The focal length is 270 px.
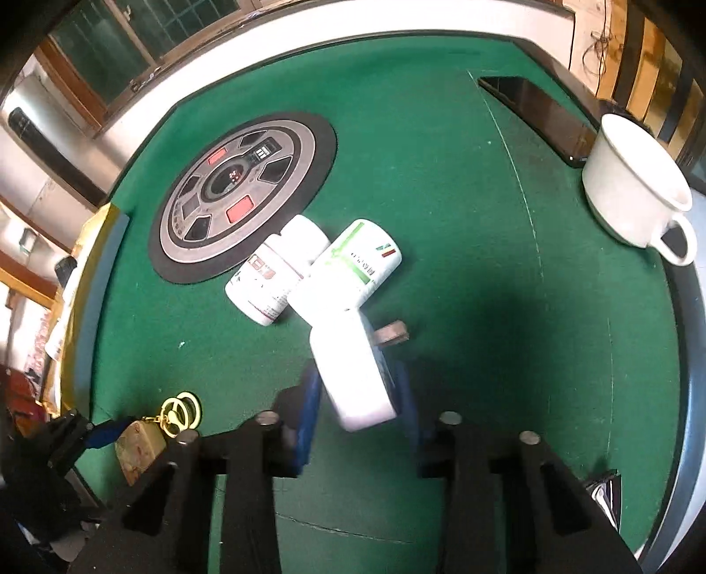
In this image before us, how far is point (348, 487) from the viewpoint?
0.128 metres

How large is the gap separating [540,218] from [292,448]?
0.656 ft

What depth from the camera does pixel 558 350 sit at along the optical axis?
0.410 ft

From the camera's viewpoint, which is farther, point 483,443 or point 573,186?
point 573,186

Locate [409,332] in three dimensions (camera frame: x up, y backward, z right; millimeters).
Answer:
(-19, -152, 31)

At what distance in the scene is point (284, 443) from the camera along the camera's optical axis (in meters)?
0.073

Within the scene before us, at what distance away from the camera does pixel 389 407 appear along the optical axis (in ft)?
0.344

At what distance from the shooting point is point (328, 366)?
0.114 meters

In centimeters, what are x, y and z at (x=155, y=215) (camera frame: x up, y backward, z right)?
(11.0, -27.2, -26.2)

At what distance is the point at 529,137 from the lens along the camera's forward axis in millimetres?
180

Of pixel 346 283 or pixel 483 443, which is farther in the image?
pixel 346 283

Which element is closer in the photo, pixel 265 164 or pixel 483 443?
pixel 483 443

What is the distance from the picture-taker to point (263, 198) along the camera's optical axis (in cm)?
21.9

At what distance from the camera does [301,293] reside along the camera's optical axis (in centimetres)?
14.4

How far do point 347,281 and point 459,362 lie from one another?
0.248 feet

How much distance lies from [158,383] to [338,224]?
8.06 inches

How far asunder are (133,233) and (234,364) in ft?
0.952

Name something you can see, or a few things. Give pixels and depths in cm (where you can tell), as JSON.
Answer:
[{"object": "white plug adapter", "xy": [353, 375], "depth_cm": 11.1}, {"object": "black phone", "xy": [538, 114], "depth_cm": 17.9}, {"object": "white cup", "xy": [636, 185]}]
